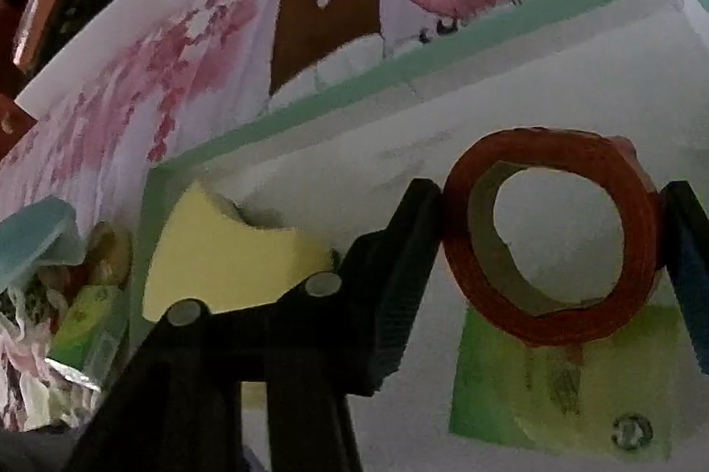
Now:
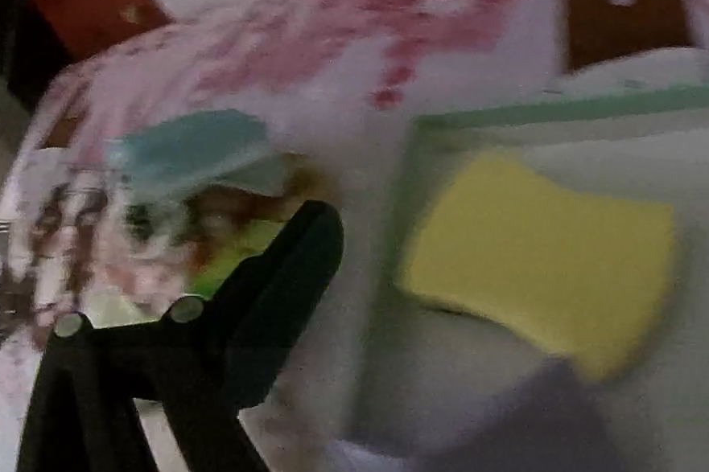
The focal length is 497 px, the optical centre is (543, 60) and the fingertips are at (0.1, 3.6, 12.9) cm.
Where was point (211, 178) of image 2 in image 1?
[34, 262]
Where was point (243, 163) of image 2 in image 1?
[50, 244]
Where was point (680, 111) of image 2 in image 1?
[347, 106]
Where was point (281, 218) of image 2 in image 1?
[100, 280]
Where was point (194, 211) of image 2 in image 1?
[41, 292]
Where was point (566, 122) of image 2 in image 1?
[262, 141]
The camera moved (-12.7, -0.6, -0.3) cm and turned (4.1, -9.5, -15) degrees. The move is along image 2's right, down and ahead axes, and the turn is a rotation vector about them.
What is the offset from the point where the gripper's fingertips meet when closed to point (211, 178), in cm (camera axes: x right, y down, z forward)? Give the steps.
In image 1: (34, 262)
Lens distortion: too large to triangulate
Depth by eye ≈ 19.4 cm
Right of the camera ≈ -15.9 cm
Down from the camera ≈ 5.6 cm
From the fingertips = (right, down, depth) - fingertips = (-15.9, 5.6, 19.4) - (0.1, 3.6, 12.9) = (-16.0, 2.0, 6.5) cm
Between the fingers? no
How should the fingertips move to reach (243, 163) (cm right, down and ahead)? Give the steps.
In image 1: (50, 244)
Lens distortion: too large to triangulate
Depth by eye ≈ 20.4 cm
Right of the camera ≈ -14.5 cm
Down from the camera ≈ 5.0 cm
From the fingertips = (right, down, depth) - fingertips = (-14.5, 5.0, 20.4) - (0.1, 3.6, 12.9) = (-14.6, 1.4, 7.5) cm
Between the fingers? no
